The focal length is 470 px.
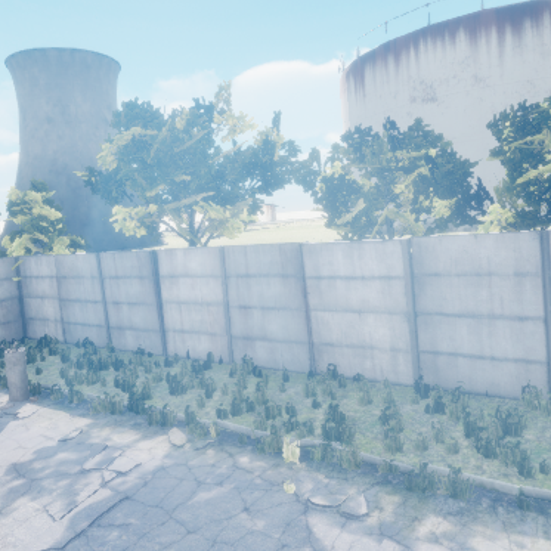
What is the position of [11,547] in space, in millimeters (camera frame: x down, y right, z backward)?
(3966, -3892, -7255)

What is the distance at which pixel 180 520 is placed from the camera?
7552 millimetres

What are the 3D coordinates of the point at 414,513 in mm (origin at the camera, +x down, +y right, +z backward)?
(3465, 2043, -7279)

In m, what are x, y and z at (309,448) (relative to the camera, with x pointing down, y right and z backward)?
(3.30, 0.66, -9.45)

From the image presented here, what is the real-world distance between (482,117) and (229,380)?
215ft

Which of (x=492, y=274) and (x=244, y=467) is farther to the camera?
(x=492, y=274)

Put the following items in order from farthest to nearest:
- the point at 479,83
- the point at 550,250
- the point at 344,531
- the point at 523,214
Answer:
1. the point at 479,83
2. the point at 523,214
3. the point at 550,250
4. the point at 344,531

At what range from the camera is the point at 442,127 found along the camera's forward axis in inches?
2708

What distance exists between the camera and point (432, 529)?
690 cm

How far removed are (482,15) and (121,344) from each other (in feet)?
227

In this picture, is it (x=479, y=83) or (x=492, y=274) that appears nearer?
(x=492, y=274)

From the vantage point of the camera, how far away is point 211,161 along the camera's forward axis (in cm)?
1569

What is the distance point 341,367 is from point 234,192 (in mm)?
6757

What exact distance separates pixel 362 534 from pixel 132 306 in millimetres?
12297

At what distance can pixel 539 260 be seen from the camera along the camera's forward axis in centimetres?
1010

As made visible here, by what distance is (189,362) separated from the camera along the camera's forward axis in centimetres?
1573

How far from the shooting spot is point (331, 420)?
413 inches

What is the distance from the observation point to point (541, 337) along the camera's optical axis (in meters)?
10.3

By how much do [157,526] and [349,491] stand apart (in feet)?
9.97

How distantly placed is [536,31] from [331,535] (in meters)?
74.7

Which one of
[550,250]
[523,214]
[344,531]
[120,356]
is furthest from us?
[120,356]

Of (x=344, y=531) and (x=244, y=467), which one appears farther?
(x=244, y=467)

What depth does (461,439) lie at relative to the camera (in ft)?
30.5
